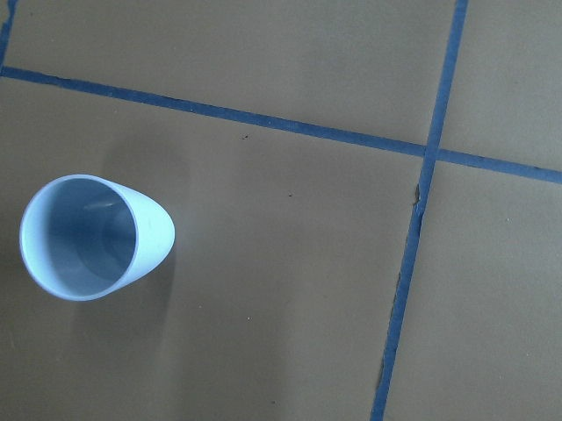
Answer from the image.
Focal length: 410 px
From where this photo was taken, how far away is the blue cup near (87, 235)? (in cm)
Looks like 32.3 cm.
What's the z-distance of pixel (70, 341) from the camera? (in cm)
Pixel (70, 341) sits about 35.9 cm away.
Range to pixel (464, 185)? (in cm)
34.2 cm or so.
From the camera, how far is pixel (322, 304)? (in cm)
34.6 cm, roughly.
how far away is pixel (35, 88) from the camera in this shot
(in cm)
Around 37.1 cm.
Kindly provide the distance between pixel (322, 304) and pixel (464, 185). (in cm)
Close to 15.7 cm.
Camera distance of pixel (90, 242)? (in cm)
Looks like 32.5 cm.
